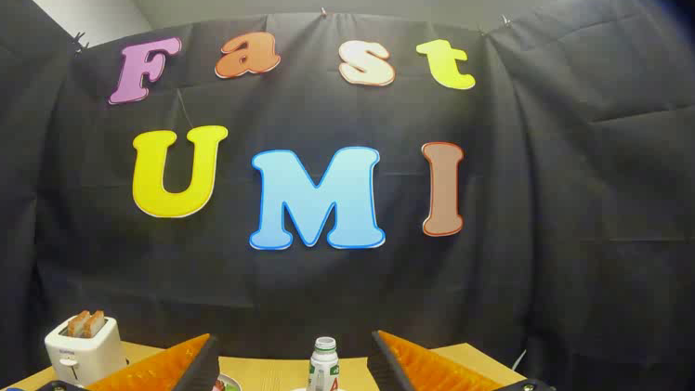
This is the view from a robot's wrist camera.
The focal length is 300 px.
**distance from camera to the spot at <352, 157> (centimeters)? Tell me briefly.**
It's about 85.3 cm away.

**Give me the range from the camera to the spot at <38, 255>. Use centimeters. Tell me briefly.**
I'd say 64.8 cm.

**Depth to the spot at <67, 175>, please. Use centimeters. Tell me briefly.**
Somewhere near 72.3 cm.

**I need to know which of the spot at <444, 129> and the spot at <120, 240> is farther from the camera. Tell me briefly.**
The spot at <444, 129>.

**More than 200 cm between the camera and the spot at <269, 21>?**
nope

**I want to know how far the spot at <55, 316> is from the camera. Use centimeters. Tell me briefly.**
Approximately 61.9 cm.

